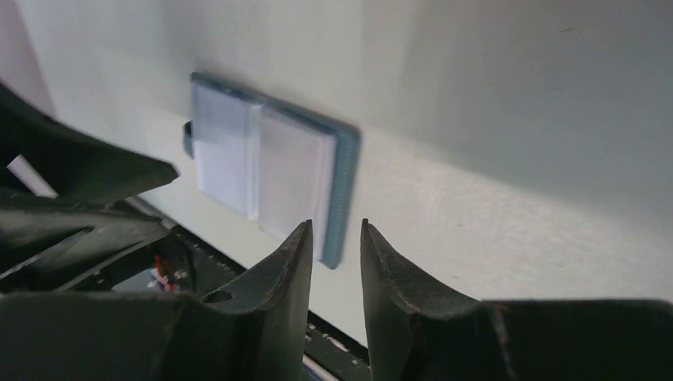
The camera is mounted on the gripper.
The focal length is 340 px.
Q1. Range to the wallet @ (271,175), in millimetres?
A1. around 241 mm

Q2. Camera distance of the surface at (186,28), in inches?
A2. around 10.2 in

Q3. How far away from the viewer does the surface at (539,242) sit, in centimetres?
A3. around 15.7 cm

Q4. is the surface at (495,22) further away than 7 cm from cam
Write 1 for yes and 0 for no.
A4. 1

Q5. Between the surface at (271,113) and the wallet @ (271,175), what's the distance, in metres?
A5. around 0.043 m

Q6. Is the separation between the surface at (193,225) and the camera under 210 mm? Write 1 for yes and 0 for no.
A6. 0

